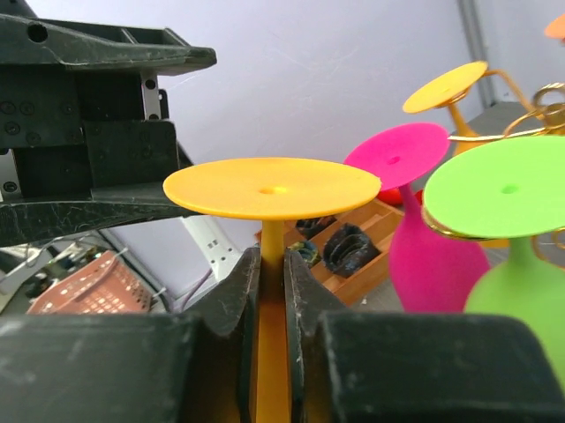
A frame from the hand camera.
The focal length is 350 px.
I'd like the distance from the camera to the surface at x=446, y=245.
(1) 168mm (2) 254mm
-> 2
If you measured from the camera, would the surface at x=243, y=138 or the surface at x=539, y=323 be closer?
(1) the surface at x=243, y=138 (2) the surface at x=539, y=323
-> 2
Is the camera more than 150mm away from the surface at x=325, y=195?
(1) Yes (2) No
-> 2
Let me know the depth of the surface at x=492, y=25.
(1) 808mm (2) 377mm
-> 1
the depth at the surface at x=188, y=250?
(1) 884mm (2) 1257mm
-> 1
